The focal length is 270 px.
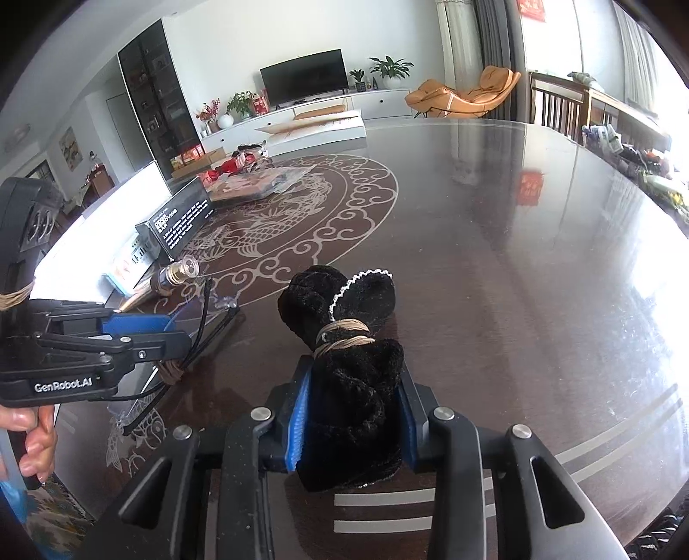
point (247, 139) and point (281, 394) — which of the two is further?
point (247, 139)

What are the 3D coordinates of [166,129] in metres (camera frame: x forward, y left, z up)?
(2.229, 2.265, 2.101)

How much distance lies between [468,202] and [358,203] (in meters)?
0.109

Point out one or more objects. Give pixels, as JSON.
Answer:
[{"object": "glasses", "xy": [207, 319]}]

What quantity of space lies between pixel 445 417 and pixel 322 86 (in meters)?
3.097

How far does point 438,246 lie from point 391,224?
0.048m

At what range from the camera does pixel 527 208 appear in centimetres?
20.8

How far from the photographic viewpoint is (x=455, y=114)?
150.3cm

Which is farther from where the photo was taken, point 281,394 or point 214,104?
point 214,104

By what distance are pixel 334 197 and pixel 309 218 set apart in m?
0.044

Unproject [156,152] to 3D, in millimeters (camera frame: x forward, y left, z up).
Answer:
(2426, 2519, 1904)

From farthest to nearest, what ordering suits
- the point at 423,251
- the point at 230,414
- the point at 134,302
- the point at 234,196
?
the point at 234,196 > the point at 134,302 > the point at 423,251 > the point at 230,414

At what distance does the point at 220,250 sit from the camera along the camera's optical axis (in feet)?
0.805

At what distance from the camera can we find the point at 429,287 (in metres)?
0.166

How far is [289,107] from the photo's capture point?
2239 millimetres

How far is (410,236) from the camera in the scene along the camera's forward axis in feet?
0.668

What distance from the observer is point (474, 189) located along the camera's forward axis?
0.240 meters

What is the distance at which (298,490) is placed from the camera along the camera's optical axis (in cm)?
9.9
